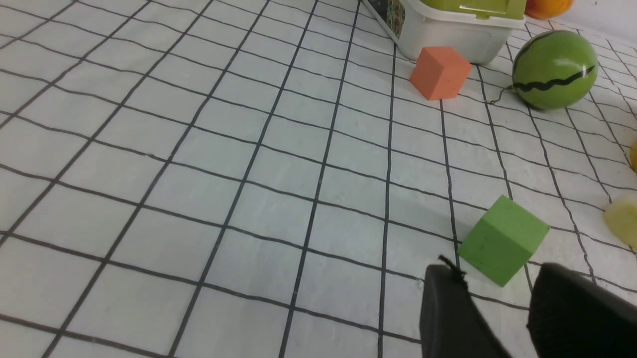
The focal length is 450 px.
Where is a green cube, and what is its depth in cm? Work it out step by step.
Location: (502, 238)
Edge pixels: (480, 271), (526, 210)
Apparent size = √((526 − 480)² + (271 − 210)²) = 76 px
Real size ≈ 4.8 cm
Depth = focal length × real size / apparent size = 450 × 4.8 / 76 = 28.4 cm
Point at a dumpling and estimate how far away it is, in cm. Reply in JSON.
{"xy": [624, 219], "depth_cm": 34.4}
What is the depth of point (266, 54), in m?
0.414
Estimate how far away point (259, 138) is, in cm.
32.6
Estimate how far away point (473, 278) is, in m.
0.281
